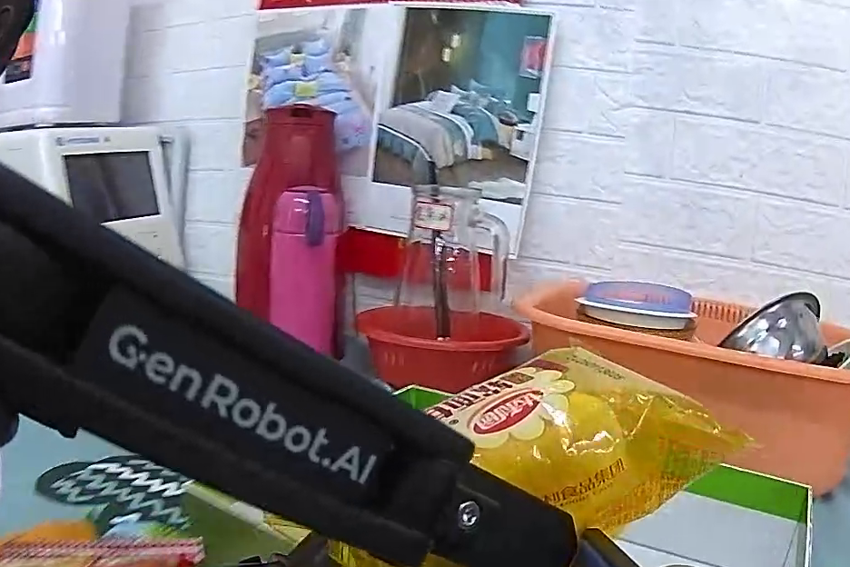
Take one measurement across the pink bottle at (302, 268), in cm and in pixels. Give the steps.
Real span ≈ 5.8 cm
Edge pixels: (270, 267), (336, 271)
Span in the image = √((336 - 270)² + (271 - 267)²) = 66 px
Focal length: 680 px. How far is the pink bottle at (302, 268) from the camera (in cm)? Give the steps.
Depth = focal length · real span / span in the image = 680 · 5.8 / 66 = 59.8 cm
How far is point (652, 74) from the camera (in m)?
0.612
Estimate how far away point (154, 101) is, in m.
0.804
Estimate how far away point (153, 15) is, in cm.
77.2
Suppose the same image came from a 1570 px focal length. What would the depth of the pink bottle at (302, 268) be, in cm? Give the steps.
Depth = focal length · real span / span in the image = 1570 · 5.8 / 66 = 138.0 cm
